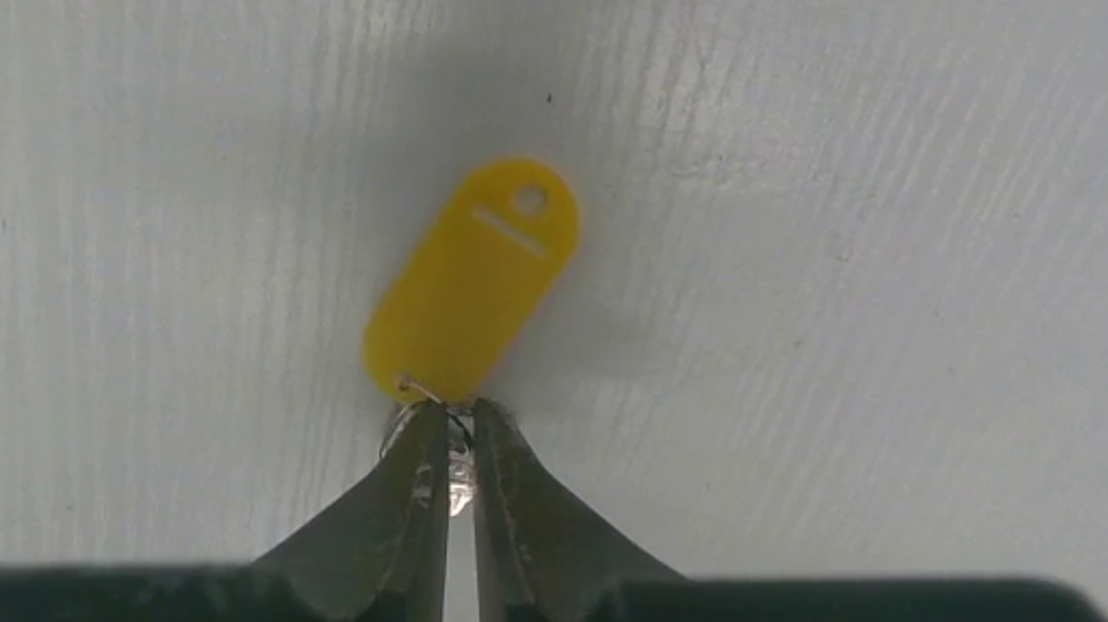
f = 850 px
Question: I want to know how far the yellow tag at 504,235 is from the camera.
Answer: Approximately 14.3 cm.

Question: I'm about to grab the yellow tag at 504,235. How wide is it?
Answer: Just about 2.3 cm.

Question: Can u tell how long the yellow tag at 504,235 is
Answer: About 5.0 cm.

